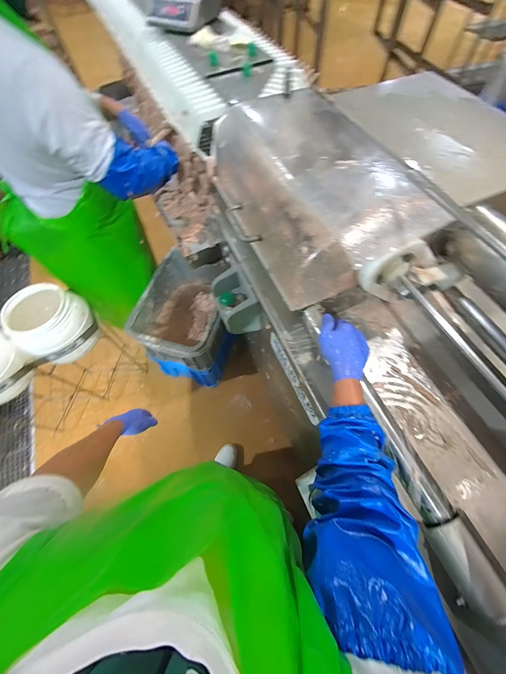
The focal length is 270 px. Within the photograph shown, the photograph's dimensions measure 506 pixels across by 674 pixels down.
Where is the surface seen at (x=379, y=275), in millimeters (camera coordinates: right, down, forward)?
(249, -121, 527)

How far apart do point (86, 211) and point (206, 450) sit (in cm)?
123.8

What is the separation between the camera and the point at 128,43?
137.9 cm

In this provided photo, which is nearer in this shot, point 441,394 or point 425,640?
point 425,640

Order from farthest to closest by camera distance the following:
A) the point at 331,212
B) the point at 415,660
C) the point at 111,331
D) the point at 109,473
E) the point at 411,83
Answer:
1. the point at 111,331
2. the point at 109,473
3. the point at 411,83
4. the point at 331,212
5. the point at 415,660

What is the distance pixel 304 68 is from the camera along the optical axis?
106.6cm

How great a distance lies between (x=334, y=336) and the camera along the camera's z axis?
519 millimetres

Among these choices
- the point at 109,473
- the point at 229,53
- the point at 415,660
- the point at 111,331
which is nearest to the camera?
the point at 415,660

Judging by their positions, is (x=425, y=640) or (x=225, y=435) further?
(x=225, y=435)

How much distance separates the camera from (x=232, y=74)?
0.961m

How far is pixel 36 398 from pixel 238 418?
1.198 metres

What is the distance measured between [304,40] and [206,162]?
74.73 inches

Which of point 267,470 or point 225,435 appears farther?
point 225,435

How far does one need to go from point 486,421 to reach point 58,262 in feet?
4.551

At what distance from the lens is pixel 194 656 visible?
0.145 metres

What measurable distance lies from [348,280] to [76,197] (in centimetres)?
86.9

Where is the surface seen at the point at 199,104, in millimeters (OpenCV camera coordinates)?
(-188, -810, 926)

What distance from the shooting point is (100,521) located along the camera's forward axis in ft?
0.773

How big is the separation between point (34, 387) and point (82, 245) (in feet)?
3.578

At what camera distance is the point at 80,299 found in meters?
1.030

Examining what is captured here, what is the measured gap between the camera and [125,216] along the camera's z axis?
1015 millimetres

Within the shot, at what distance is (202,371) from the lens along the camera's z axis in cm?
136.0

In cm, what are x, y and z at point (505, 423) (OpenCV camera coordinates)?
(52.1, 17.8, 55.8)
